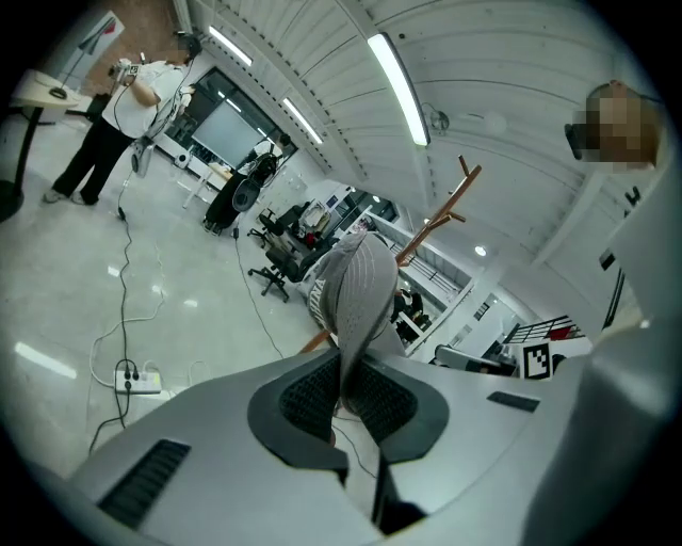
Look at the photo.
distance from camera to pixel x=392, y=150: 7 ft
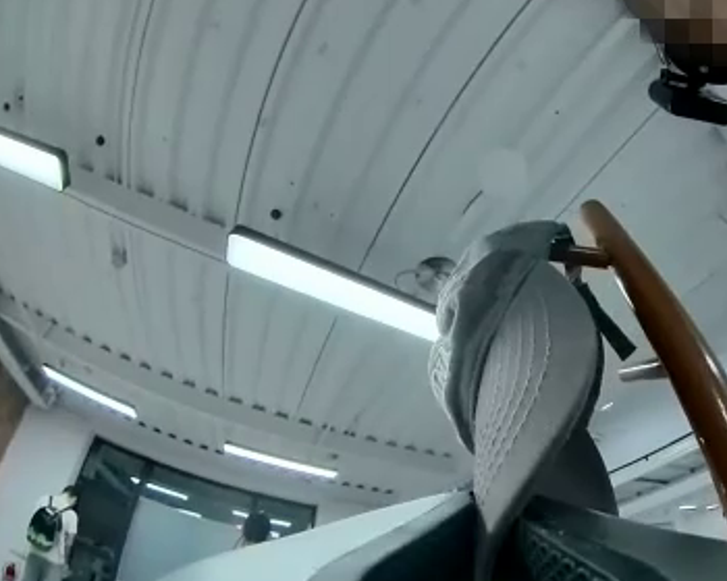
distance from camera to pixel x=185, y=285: 7 ft
